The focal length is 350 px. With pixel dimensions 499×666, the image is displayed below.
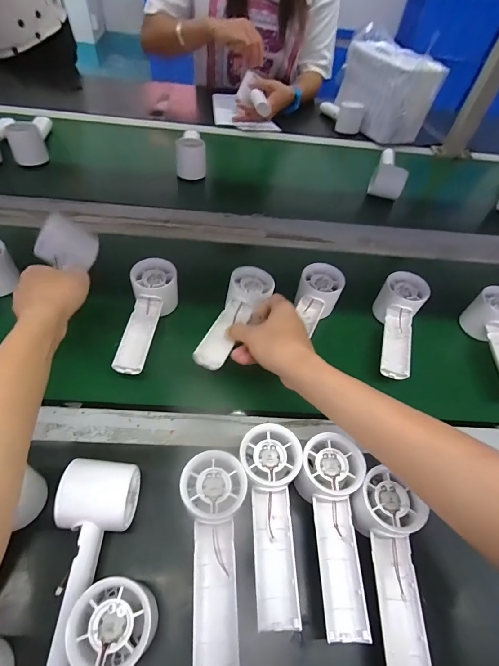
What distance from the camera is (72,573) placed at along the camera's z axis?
251 millimetres

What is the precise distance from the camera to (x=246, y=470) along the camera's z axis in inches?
11.95

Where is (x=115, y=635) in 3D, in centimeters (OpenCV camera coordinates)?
(-9.5, 21.4, 22.8)

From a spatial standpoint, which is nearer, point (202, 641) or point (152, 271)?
point (202, 641)

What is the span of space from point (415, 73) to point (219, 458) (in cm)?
87.8

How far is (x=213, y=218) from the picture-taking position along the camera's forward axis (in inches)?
24.83

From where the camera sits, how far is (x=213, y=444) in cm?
36.9

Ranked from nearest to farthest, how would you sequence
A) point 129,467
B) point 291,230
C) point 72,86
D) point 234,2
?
point 129,467 < point 291,230 < point 234,2 < point 72,86

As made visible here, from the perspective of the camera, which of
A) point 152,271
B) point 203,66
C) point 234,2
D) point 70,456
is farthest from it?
point 203,66

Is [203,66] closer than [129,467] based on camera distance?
No

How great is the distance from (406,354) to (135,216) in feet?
1.63

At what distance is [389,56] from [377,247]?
19.83 inches

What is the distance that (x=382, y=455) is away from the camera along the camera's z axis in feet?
0.93

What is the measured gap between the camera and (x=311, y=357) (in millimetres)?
315

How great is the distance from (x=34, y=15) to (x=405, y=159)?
1037 mm

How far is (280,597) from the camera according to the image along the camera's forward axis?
26.8 centimetres

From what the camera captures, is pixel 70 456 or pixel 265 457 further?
pixel 70 456

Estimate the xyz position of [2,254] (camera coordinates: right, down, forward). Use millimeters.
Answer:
(-322, -100, 450)

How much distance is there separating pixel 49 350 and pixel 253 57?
86.3 cm

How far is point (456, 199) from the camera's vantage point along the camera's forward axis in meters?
0.94

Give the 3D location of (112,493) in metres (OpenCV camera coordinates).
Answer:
(-0.117, 0.137, 0.281)

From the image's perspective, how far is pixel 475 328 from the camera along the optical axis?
19.62 inches

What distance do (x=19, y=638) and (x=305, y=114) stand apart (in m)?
1.21
